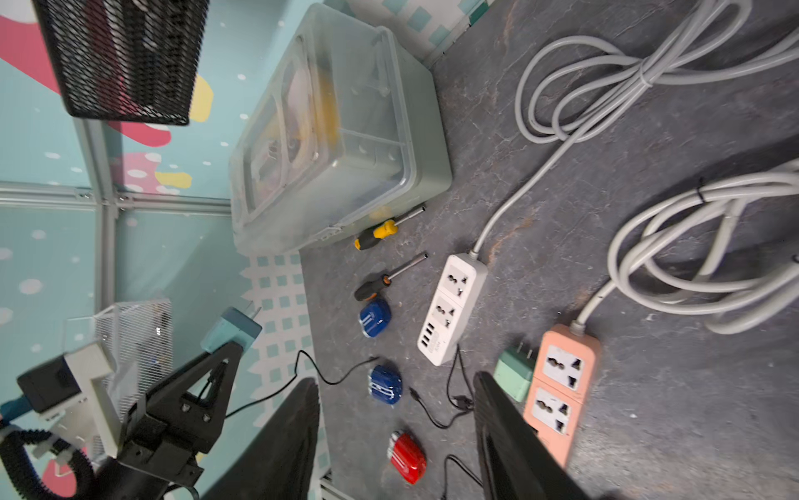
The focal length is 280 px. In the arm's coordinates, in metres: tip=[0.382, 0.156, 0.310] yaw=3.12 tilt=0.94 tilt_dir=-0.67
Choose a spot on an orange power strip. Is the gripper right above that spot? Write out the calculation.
Orange power strip: at (567, 361)
Going straight down, the gripper lands at: (602, 304)
Gap right in the picture ≈ -0.026 m
Gap up in the picture ≈ -0.057 m
Picture right, in the arm's axes = (cos(yaw), sin(yaw)) = (cos(3.12), sin(3.12)) = (-1.000, 0.022)
Picture up, in the arm's axes = (-sin(yaw), cos(yaw)) = (-0.022, -1.000)
Move = gap right × picture right + gap up × picture up = -0.026 × (-1.000, 0.022) + (-0.057) × (-0.022, -1.000) = (0.027, 0.056) m
New position = tip + move = (0.382, 0.156) + (0.027, 0.056) = (0.409, 0.212) m
Length of the move = √(0.027² + 0.056²) = 0.062 m
Lined up (within 0.02 m)? 0.062 ≥ 0.02, so no
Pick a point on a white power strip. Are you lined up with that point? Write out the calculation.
White power strip: at (464, 273)
Going straight down, the gripper lands at: (602, 304)
Gap right in the picture ≈ -0.149 m
Gap up in the picture ≈ 0.024 m
Picture right, in the arm's axes = (cos(yaw), sin(yaw)) = (cos(3.12), sin(3.12)) = (-1.000, 0.022)
Picture up, in the arm's axes = (-sin(yaw), cos(yaw)) = (-0.022, -1.000)
Move = gap right × picture right + gap up × picture up = -0.149 × (-1.000, 0.022) + 0.024 × (-0.022, -1.000) = (0.148, -0.027) m
New position = tip + move = (0.382, 0.156) + (0.148, -0.027) = (0.530, 0.129) m
Length of the move = √(0.148² + (-0.027)²) = 0.150 m
Lined up (within 0.02 m)? 0.150 ≥ 0.02, so no
